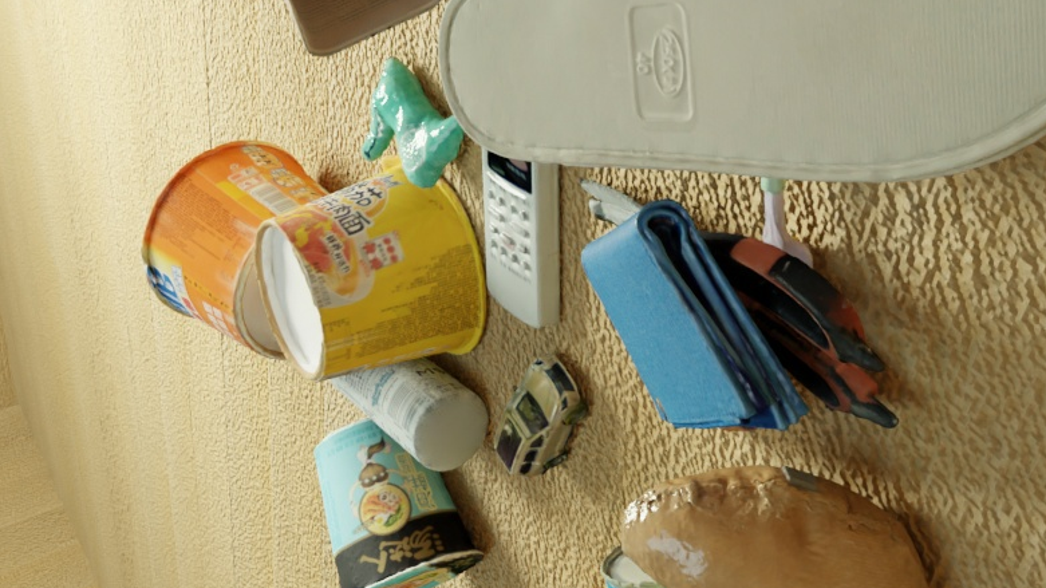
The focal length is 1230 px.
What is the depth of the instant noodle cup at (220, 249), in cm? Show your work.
Endpoints: (267, 143), (217, 331)
True span ≈ 14.5 cm
Span in pixels = √((267 - 217)² + (331 - 143)²) = 195 px
Depth = focal length · true span / span in pixels = 1230 · 14.5 / 195 = 91.5 cm
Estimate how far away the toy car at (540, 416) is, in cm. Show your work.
Endpoints: (560, 360), (511, 473)
True span ≈ 7.3 cm
Span in pixels = √((560 - 511)² + (473 - 360)²) = 123 px
Depth = focal length · true span / span in pixels = 1230 · 7.3 / 123 = 73.0 cm
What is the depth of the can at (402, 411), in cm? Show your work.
Endpoints: (356, 371), (462, 465)
True span ≈ 10.0 cm
Span in pixels = √((462 - 356)² + (465 - 371)²) = 142 px
Depth = focal length · true span / span in pixels = 1230 · 10.0 / 142 = 86.6 cm
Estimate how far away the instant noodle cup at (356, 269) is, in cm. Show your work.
Endpoints: (263, 293), (478, 243)
True span ≈ 14.5 cm
Span in pixels = √((478 - 263)² + (293 - 243)²) = 221 px
Depth = focal length · true span / span in pixels = 1230 · 14.5 / 221 = 80.7 cm
